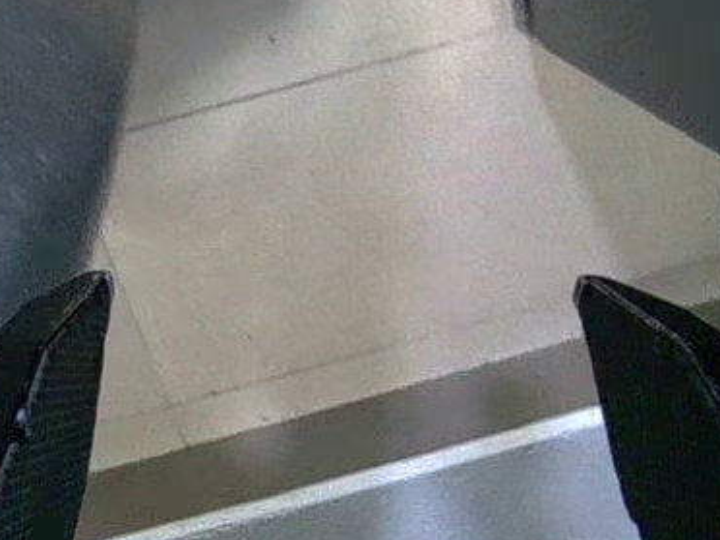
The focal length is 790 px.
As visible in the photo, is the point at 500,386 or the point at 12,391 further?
the point at 500,386

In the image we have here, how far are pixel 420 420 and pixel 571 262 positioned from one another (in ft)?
0.70

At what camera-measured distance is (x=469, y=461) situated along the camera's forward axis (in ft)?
2.54

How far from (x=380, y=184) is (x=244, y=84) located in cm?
15.4

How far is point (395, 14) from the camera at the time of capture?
62.5 centimetres

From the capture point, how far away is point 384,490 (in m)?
0.77

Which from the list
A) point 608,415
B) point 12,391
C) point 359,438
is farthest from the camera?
point 359,438

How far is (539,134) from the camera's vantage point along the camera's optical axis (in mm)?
696

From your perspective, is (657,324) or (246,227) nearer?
(657,324)

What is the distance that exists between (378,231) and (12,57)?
1.949ft

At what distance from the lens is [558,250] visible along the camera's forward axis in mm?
757

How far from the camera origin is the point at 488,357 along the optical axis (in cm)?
81.4

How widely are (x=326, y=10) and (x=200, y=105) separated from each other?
0.13 meters

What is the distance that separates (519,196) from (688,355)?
0.65 m

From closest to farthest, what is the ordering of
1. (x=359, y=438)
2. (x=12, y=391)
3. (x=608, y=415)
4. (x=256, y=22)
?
(x=12, y=391) < (x=608, y=415) < (x=256, y=22) < (x=359, y=438)

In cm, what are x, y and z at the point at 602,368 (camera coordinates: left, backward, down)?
(-3.4, -11.5, 1.3)

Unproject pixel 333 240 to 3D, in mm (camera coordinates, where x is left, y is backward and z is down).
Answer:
(25, -727, -28)

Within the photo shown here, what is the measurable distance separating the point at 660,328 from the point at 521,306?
70.1 cm

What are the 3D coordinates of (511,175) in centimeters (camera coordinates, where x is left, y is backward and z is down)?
(-13.5, -71.4, -8.7)

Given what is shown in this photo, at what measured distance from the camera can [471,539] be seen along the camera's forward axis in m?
0.72

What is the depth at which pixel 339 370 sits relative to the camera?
80.2 centimetres

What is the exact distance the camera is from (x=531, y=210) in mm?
735
